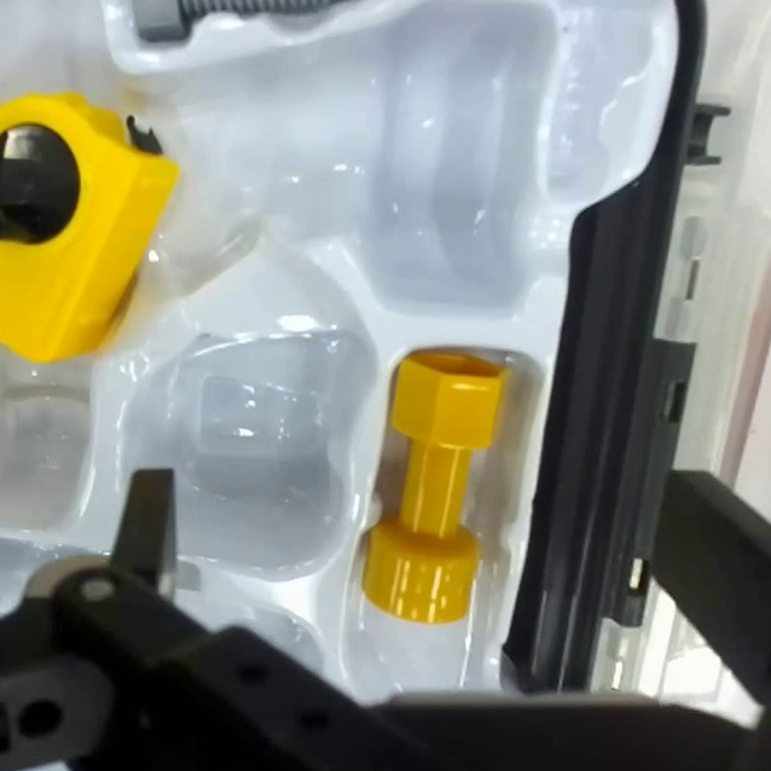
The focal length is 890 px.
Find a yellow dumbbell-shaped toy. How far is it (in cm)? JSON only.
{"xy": [424, 551], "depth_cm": 22.0}
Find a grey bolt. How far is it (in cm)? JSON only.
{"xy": [172, 11], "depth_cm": 19.4}
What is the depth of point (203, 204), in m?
0.24
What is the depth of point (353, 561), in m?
0.23
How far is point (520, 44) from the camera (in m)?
0.21
